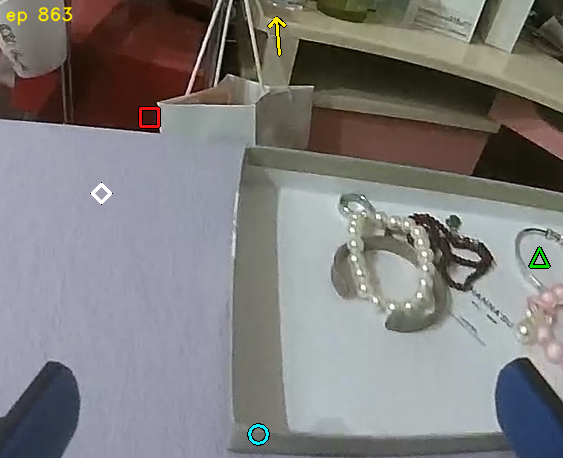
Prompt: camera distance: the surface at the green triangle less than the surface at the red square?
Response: yes

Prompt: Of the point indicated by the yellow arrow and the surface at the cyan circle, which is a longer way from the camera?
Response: the point indicated by the yellow arrow

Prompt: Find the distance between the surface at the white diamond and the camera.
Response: 30.6 centimeters

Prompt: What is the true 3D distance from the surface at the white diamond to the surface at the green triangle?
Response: 30.0 centimeters

